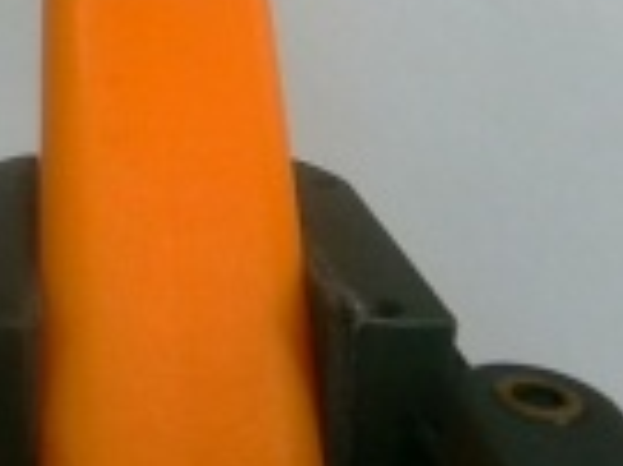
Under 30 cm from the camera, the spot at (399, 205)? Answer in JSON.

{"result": true}

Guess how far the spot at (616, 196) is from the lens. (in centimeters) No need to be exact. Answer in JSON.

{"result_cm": 27}

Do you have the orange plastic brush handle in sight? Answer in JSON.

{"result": true}

